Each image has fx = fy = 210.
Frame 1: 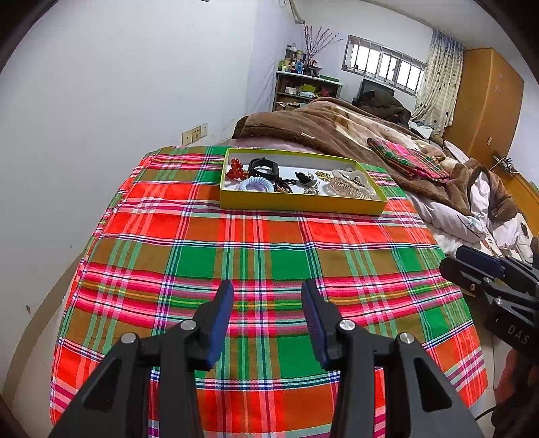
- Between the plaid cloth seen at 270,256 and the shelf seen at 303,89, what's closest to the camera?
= plaid cloth
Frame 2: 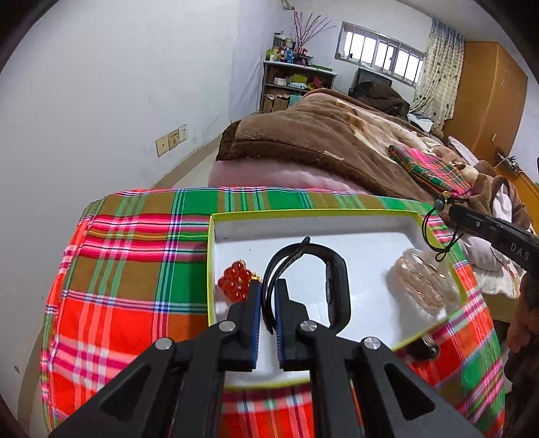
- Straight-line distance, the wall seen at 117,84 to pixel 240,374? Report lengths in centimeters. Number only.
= 89.2
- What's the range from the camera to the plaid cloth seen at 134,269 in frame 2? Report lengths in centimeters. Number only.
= 17.1
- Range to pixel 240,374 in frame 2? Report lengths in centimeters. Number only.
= 12.5
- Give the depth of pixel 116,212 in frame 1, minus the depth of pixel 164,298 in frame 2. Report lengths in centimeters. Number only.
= 10.1
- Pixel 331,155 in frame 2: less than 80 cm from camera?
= Yes
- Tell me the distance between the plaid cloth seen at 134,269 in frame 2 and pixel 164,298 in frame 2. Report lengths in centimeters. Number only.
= 4.7
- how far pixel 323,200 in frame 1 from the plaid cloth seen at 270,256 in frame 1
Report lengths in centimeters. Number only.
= 12.0
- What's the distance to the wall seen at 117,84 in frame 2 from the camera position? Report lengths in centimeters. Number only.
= 46.0
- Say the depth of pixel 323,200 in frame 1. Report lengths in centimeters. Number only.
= 29.4
